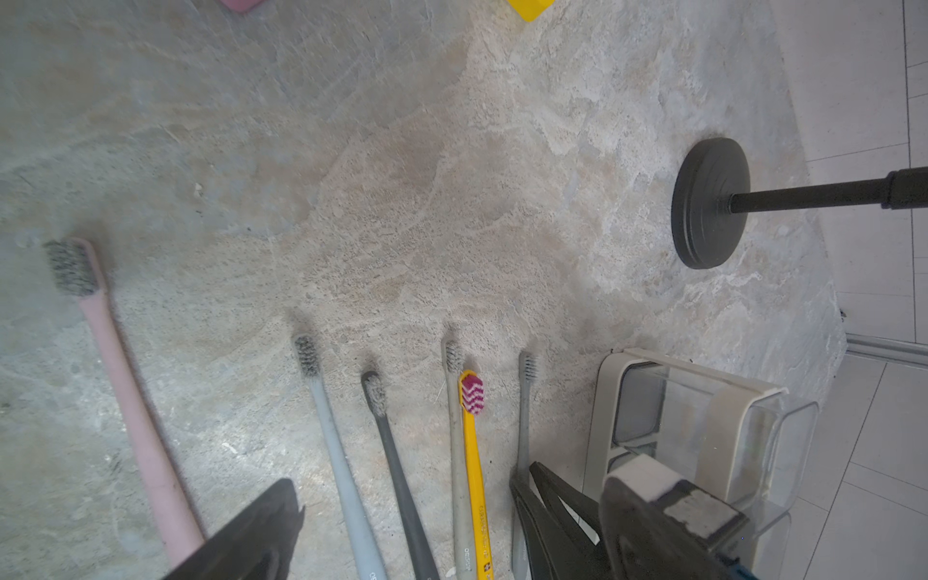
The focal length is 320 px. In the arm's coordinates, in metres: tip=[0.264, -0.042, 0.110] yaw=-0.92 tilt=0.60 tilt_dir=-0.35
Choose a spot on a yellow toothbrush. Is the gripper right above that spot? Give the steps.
Yellow toothbrush: pixel (469, 383)
Going straight down, the gripper lands at: (368, 383)
Error right in the picture ≈ 0.060 m
Error up in the picture ≈ -0.010 m
Picture right, in the arm's axes = (cos(yaw), sin(yaw)) = (cos(-0.92), sin(-0.92)) = (0.606, -0.796)
Picture up, in the arm's axes = (-sin(yaw), cos(yaw)) = (0.796, 0.606)
Move = error right · picture right + error up · picture up = 0.060 · (0.606, -0.796) + (-0.010) · (0.796, 0.606) = (0.028, -0.054) m
New position = tip + move = (0.264, -0.042) + (0.028, -0.054) = (0.292, -0.096) m
Distance to move = √(0.028² + (-0.054)²) = 0.061 m
Lined up (within 0.02 m)? 0.061 ≥ 0.02, so no
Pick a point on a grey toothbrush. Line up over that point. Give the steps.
Grey toothbrush: pixel (369, 560)
Going straight down, the gripper lands at: (368, 383)
Error right in the picture ≈ -0.002 m
Error up in the picture ≈ -0.107 m
Picture right, in the arm's axes = (cos(yaw), sin(yaw)) = (cos(-0.92), sin(-0.92)) = (0.606, -0.796)
Picture up, in the arm's axes = (-sin(yaw), cos(yaw)) = (0.796, 0.606)
Move = error right · picture right + error up · picture up = -0.002 · (0.606, -0.796) + (-0.107) · (0.796, 0.606) = (-0.086, -0.063) m
New position = tip + move = (0.264, -0.042) + (-0.086, -0.063) = (0.178, -0.105) m
Distance to move = √((-0.086)² + (-0.063)²) = 0.107 m
Lined up already (within 0.02 m)? 0.107 ≥ 0.02, so no
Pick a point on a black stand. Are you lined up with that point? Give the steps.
Black stand: pixel (713, 202)
Going straight down, the gripper lands at: (368, 383)
Error right in the picture ≈ 0.315 m
Error up in the picture ≈ 0.102 m
Picture right, in the arm's axes = (cos(yaw), sin(yaw)) = (cos(-0.92), sin(-0.92)) = (0.606, -0.796)
Picture up, in the arm's axes = (-sin(yaw), cos(yaw)) = (0.796, 0.606)
Move = error right · picture right + error up · picture up = 0.315 · (0.606, -0.796) + 0.102 · (0.796, 0.606) = (0.272, -0.189) m
New position = tip + move = (0.264, -0.042) + (0.272, -0.189) = (0.536, -0.231) m
Distance to move = √(0.272² + (-0.189)²) = 0.331 m
Lined up (within 0.02 m)? 0.331 ≥ 0.02, so no
